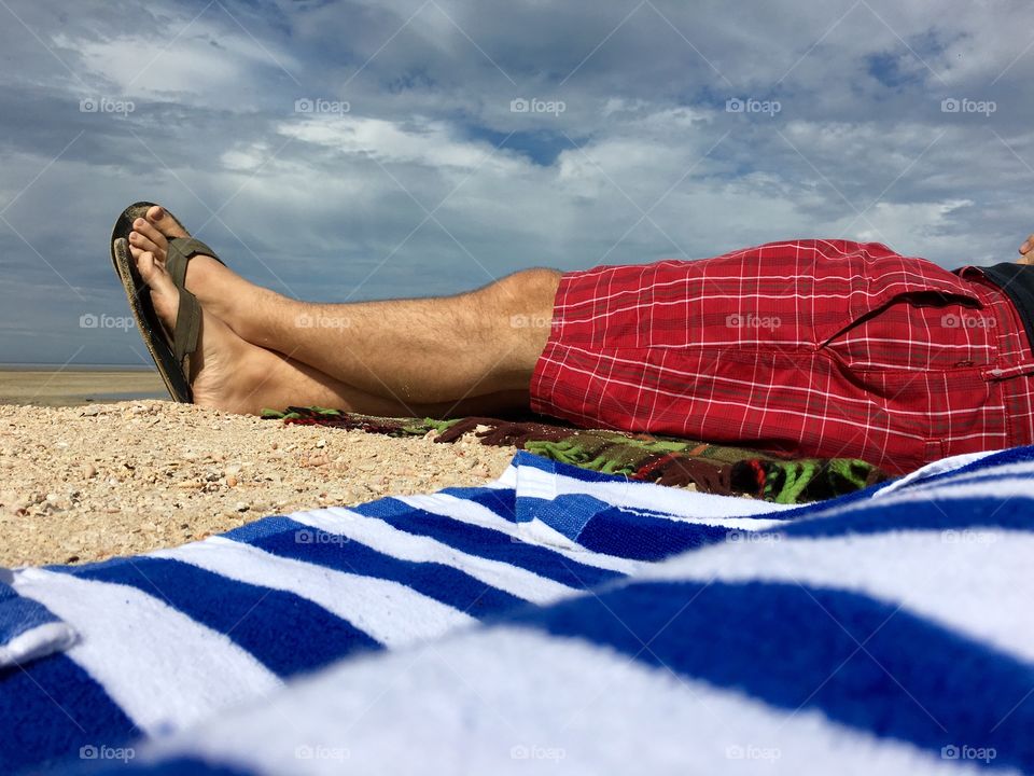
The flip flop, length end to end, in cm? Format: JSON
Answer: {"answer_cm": 27}
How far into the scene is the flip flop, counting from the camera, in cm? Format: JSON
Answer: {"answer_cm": 153}
